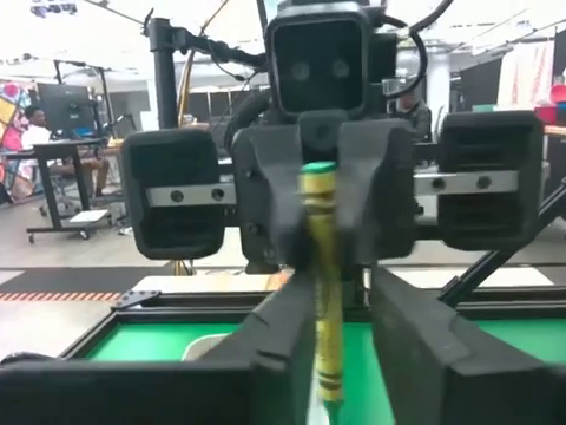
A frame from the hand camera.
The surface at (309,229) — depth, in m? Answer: ~0.10 m
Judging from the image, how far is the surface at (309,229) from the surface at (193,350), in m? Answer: ~0.34 m
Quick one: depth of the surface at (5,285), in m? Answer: ~2.99 m
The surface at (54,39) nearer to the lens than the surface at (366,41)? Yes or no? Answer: No
